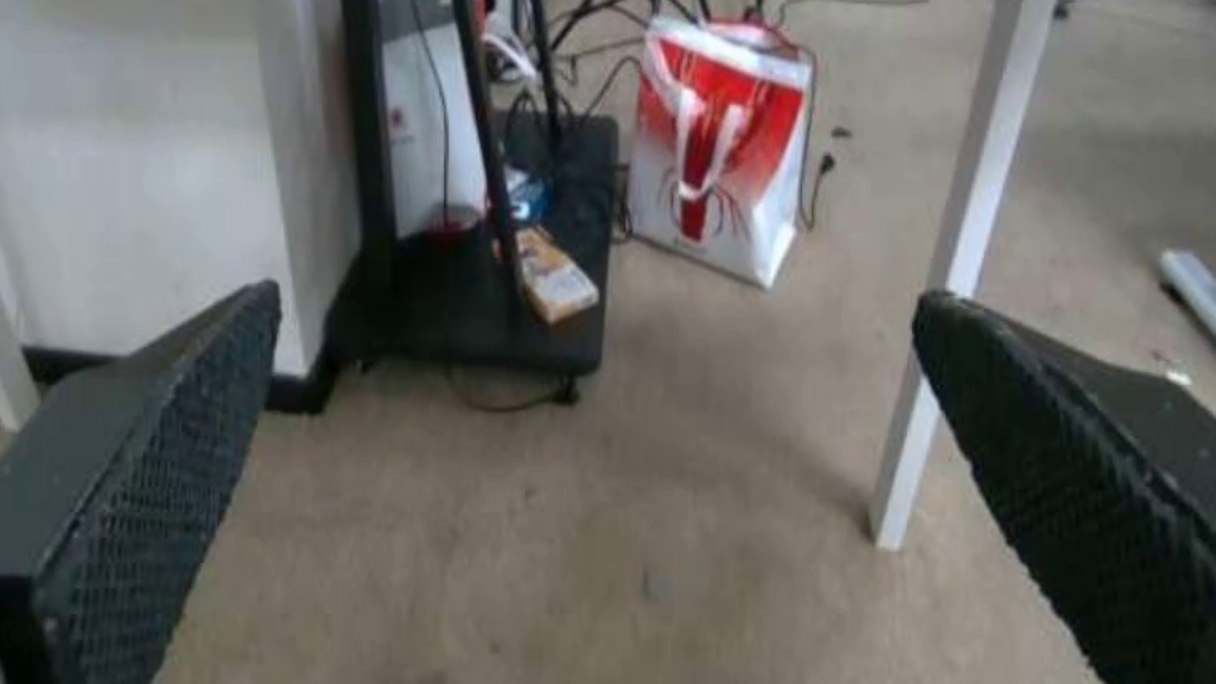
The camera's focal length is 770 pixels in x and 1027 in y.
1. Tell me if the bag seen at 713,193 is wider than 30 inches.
nope
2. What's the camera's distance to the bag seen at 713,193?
52.5 inches
